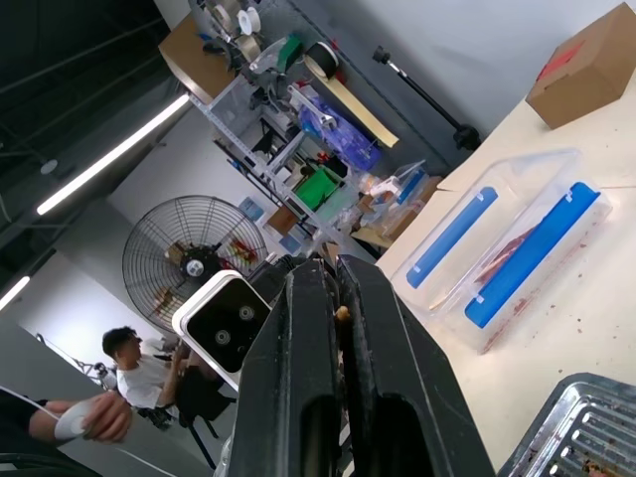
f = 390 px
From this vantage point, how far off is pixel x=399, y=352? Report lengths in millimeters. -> 62 mm
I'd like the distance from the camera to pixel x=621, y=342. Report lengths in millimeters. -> 260 mm
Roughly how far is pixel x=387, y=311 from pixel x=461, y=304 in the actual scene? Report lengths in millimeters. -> 308 mm
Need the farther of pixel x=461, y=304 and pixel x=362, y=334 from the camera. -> Pixel x=461, y=304
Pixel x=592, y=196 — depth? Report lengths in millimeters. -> 345 mm
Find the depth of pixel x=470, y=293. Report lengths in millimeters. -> 345 mm
